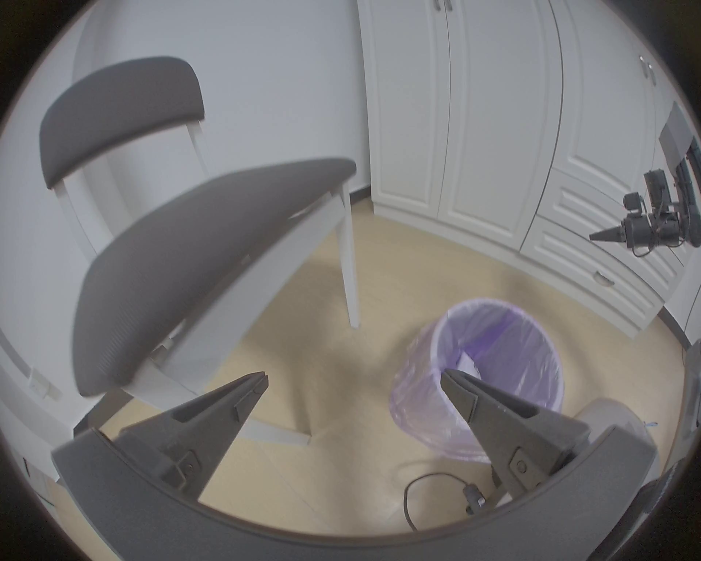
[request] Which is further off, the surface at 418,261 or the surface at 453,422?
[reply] surface at 418,261
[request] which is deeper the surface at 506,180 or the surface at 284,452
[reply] surface at 506,180
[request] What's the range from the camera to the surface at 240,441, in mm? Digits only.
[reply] 331
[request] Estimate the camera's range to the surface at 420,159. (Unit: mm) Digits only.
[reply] 708
